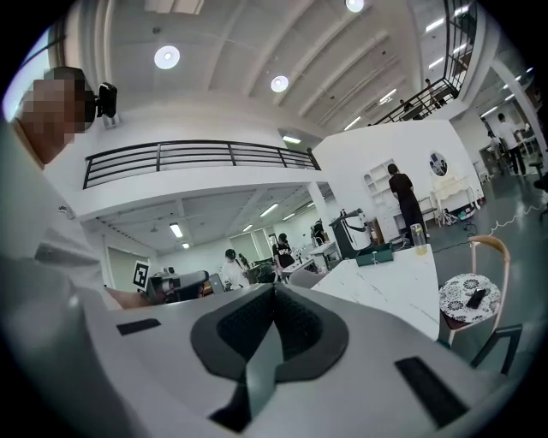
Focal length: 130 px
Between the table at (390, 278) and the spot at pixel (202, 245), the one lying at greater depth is the spot at pixel (202, 245).
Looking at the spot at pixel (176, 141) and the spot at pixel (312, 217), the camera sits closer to the spot at pixel (176, 141).
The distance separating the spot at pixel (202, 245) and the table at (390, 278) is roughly 22.3 feet.
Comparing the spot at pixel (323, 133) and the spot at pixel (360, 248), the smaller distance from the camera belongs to the spot at pixel (360, 248).
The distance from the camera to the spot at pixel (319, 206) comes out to 11.5 feet.
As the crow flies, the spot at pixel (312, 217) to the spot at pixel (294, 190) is 9.6 feet.
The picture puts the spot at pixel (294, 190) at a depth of 14.6 feet.
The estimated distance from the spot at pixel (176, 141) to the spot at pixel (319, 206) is 12.4 feet.
